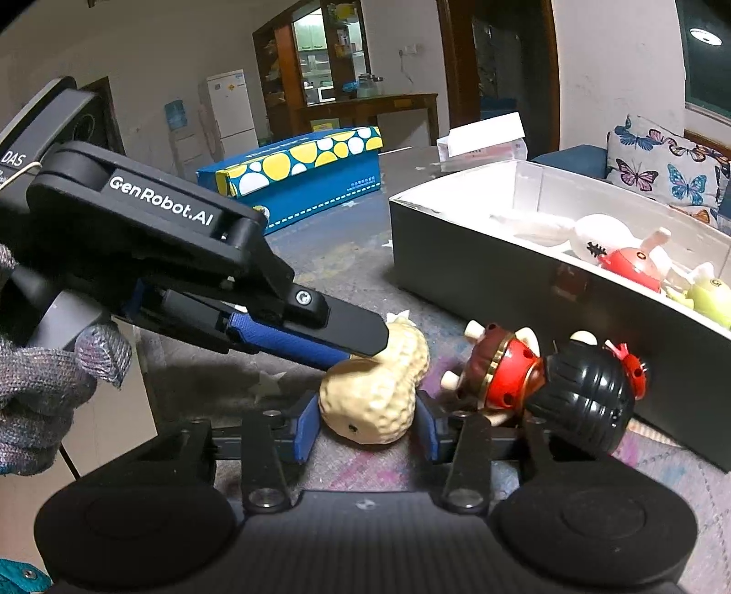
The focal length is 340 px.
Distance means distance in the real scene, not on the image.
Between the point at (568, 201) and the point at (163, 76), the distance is 4.73 metres.
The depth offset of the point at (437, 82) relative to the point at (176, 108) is -1.16 metres.
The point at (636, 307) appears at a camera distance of 0.12 metres.
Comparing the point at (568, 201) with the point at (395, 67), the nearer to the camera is the point at (568, 201).
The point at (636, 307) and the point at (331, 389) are 0.14 metres apart.
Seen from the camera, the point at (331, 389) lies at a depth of 0.13 metres.
